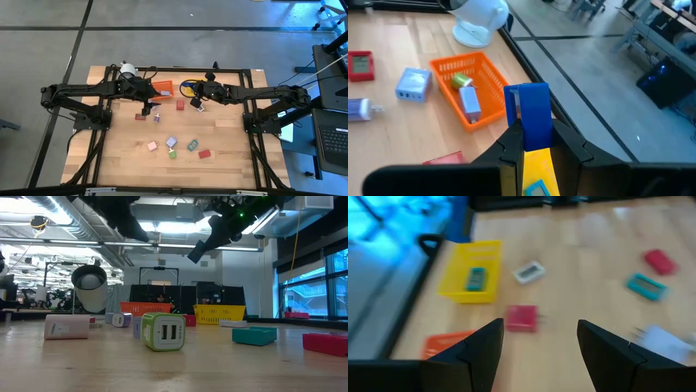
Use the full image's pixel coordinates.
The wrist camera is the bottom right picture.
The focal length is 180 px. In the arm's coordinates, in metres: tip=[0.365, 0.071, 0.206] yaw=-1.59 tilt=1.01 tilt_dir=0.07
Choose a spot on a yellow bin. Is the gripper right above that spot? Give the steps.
Yellow bin: pixel (457, 277)
Spot straight below the gripper: (549, 389)
Offset right in the picture: about -0.191 m
Offset up in the picture: about 0.229 m
Picture right, in the arm's axes = (cos(yaw), sin(yaw)) = (cos(-1.59), sin(-1.59)) = (-0.019, -1.000)
Picture up, in the arm's axes = (-sin(yaw), cos(yaw)) = (1.000, -0.019)
Move = offset right * picture right + offset up * picture up = -0.191 * (-0.019, -1.000) + 0.229 * (1.000, -0.019) = (0.233, 0.187) m
Target = tip + move = (0.365, 0.071) + (0.233, 0.187) = (0.598, 0.258) m
Distance to move = sqrt(0.233^2 + 0.187^2) = 0.299 m
Lined up (within 0.02 m)? 0.299 >= 0.02, so no
